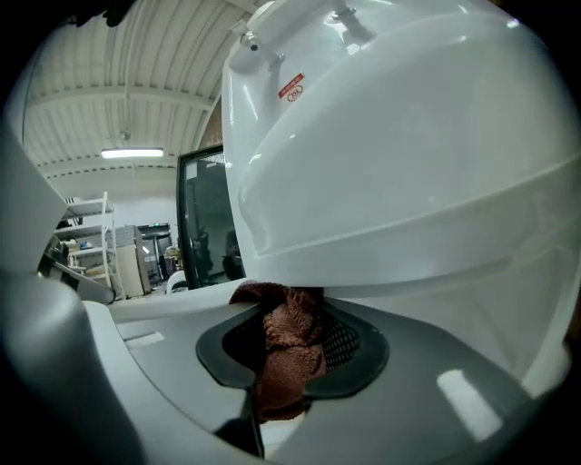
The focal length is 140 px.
<question>At what distance from the camera does pixel (192, 222) appear?</question>
<answer>roughly 583 mm</answer>
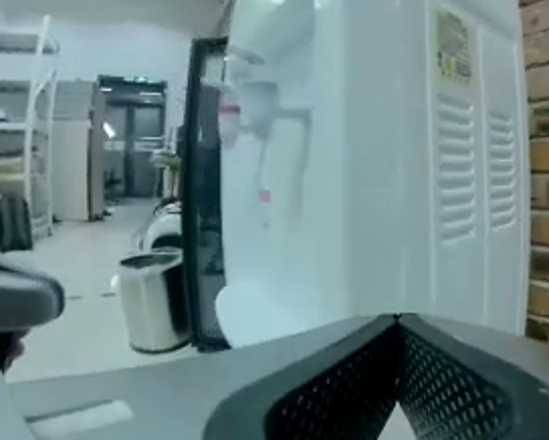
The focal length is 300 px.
<question>At what distance from the camera does pixel (513, 301) appear?</question>
<answer>roughly 269 mm</answer>
